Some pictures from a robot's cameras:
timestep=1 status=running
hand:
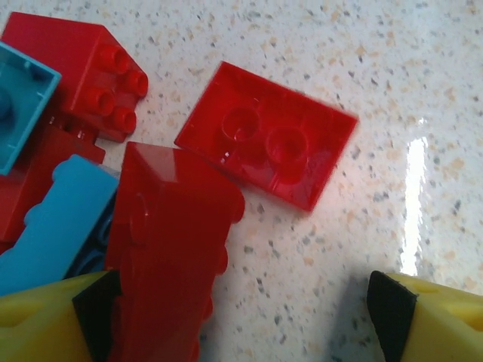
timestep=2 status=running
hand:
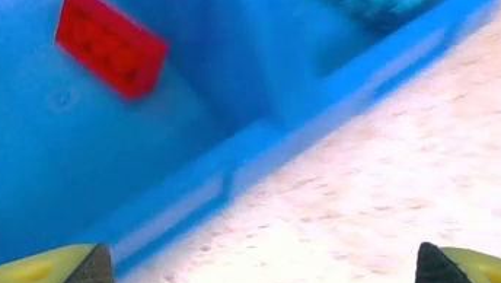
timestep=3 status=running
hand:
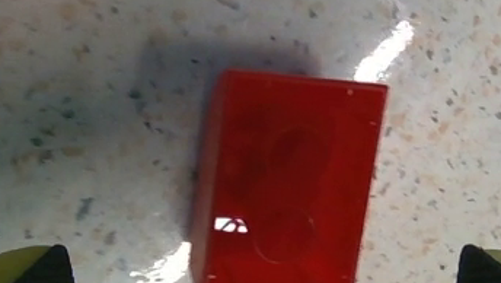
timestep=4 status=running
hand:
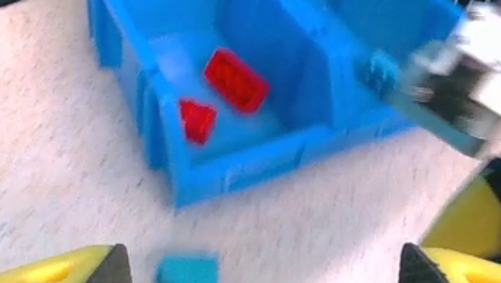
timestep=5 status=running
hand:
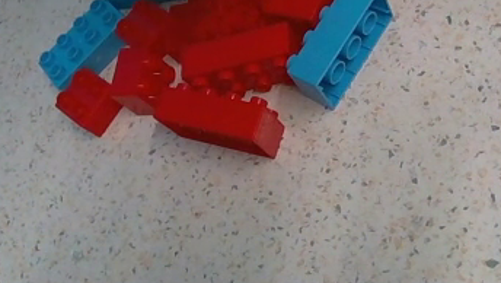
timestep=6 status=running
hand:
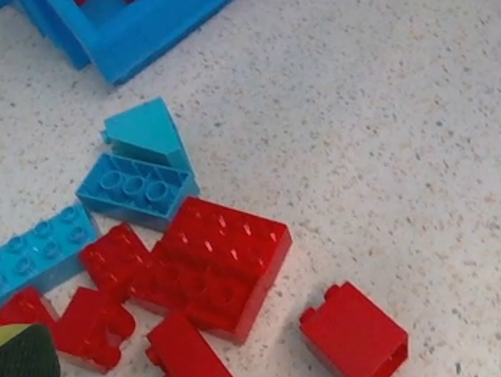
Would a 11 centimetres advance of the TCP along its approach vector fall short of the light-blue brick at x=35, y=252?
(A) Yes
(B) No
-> (A) Yes
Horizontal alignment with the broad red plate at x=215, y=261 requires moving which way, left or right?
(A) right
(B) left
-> (B) left
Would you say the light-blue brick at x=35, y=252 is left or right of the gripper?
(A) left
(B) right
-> (A) left
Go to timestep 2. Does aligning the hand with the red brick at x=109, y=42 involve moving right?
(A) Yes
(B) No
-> (B) No
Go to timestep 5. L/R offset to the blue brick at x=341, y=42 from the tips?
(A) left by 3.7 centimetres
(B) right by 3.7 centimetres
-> (B) right by 3.7 centimetres
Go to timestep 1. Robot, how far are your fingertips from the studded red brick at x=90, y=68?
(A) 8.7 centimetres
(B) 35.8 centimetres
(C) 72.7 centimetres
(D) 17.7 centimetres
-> (A) 8.7 centimetres
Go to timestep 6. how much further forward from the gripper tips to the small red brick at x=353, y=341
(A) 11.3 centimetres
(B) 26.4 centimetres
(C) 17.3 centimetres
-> (A) 11.3 centimetres
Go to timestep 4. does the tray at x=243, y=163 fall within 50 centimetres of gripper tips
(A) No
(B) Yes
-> (B) Yes
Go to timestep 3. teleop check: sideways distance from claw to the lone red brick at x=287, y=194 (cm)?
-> Right by 0.4 centimetres.
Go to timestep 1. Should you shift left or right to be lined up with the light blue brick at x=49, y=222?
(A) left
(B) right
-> (A) left
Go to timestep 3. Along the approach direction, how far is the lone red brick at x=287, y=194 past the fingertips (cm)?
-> 2.1 centimetres.
